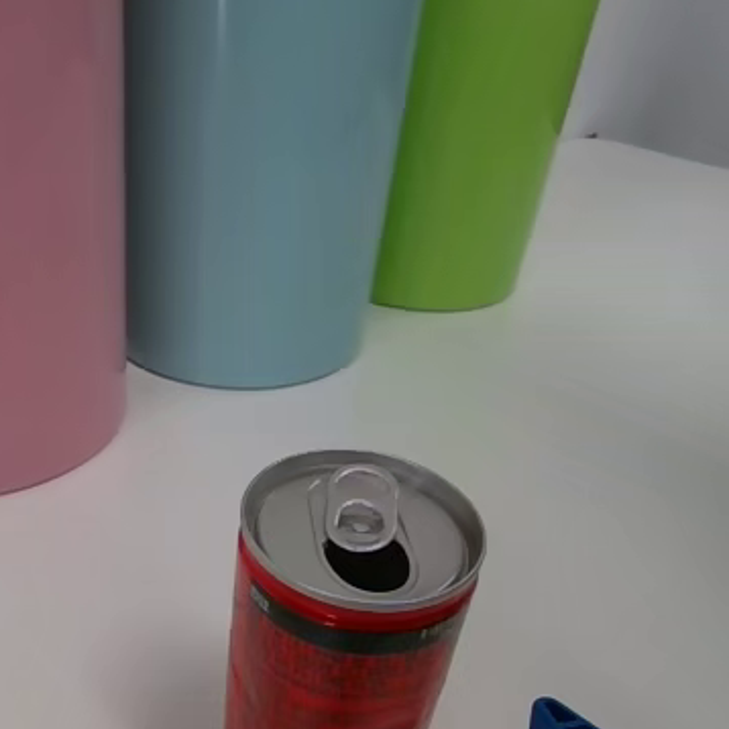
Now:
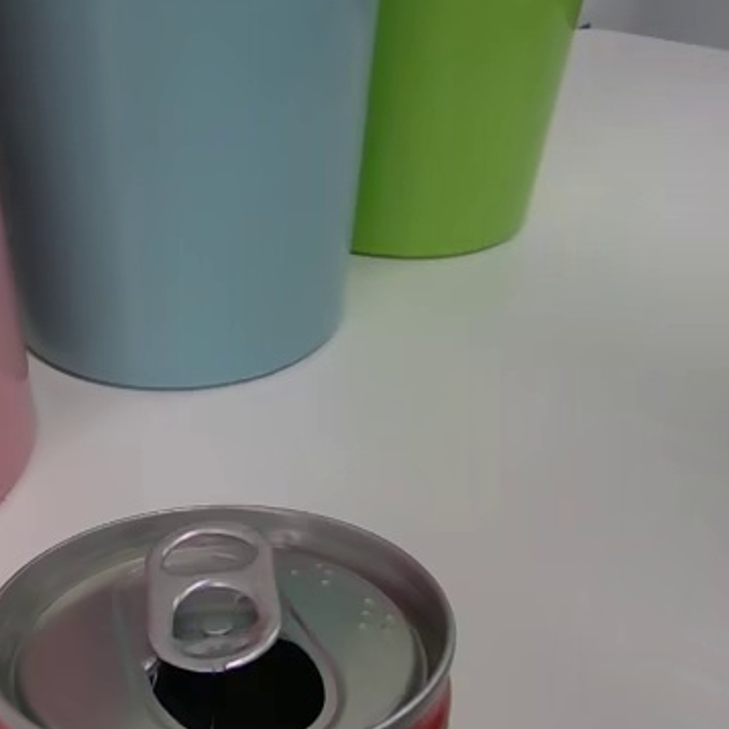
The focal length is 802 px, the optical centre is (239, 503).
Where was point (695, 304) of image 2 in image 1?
[640, 360]
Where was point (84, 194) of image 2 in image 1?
[180, 238]
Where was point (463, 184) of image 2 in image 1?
[463, 255]
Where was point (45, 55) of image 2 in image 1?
[165, 142]
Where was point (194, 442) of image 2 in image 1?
[242, 426]
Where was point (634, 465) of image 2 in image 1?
[571, 465]
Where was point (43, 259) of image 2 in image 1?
[141, 284]
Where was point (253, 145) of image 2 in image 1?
[304, 213]
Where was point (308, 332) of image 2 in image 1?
[333, 355]
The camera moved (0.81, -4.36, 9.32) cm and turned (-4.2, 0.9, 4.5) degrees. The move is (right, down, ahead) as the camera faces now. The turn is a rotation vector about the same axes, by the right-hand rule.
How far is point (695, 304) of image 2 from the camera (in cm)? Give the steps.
In image 1: (640, 360)
Lens distortion: small
Without the rotation = (640, 360) rotated by (4.2, -0.9, -4.5) degrees = (616, 269)
Parallax in x = 616 - 695 = -79 px
Pixels from centre = 616 - 239 = 377 px
Depth = (focal length * move right - pixels from centre * move ahead) / parallax = (802 * 0.81 - 377 * 9.32) / (-79) = (649.62 - 3513.64) / (-79) = -2864.02 / (-79) = 36.3 cm
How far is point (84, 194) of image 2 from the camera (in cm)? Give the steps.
In image 1: (180, 238)
Lens distortion: small
Without the rotation = (180, 238) rotated by (4.2, -0.9, -4.5) degrees = (142, 177)
Parallax in x = 142 - 84 = 58 px
Pixels from centre = 142 - 239 = -97 px
Depth = (focal length * move right - pixels from centre * move ahead) / parallax = (802 * 0.81 - (-97) * 9.32) / 58 = (649.62 - (-904.04)) / 58 = 1553.66 / 58 = 26.8 cm
